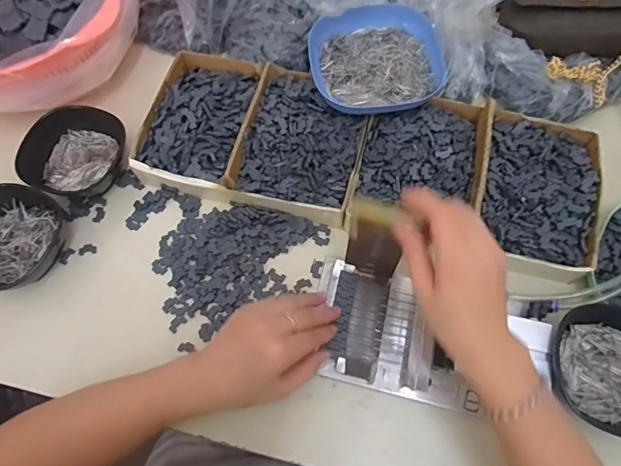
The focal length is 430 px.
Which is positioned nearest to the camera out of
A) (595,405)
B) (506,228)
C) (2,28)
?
(595,405)

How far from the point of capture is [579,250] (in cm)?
42.5

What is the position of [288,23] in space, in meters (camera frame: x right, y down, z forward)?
(-0.027, -0.247, 0.514)

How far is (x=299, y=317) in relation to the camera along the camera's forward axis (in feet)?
1.216

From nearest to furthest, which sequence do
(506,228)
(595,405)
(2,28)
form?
(595,405)
(506,228)
(2,28)

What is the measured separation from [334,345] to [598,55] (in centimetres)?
44.8

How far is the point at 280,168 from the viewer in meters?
0.457

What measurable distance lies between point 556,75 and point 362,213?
1.131ft

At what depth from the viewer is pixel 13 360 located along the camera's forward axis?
0.431m

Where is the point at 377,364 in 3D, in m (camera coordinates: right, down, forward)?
(0.062, 0.122, 0.405)

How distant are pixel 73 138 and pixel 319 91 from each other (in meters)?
0.288

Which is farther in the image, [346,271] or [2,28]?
[2,28]

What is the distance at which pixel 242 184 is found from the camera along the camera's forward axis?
45.3 centimetres

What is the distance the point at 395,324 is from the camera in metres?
0.420

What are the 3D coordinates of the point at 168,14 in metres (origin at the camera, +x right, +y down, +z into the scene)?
(-0.183, -0.282, 0.562)

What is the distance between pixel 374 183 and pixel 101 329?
1.038 feet

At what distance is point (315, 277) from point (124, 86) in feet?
1.142

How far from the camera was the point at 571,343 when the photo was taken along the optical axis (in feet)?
1.305

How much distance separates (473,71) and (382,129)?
0.417ft

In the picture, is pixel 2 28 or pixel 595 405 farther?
pixel 2 28

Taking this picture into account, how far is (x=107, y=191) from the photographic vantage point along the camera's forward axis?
0.495 meters

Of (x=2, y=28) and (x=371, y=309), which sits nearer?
(x=371, y=309)

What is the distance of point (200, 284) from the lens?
1.469ft
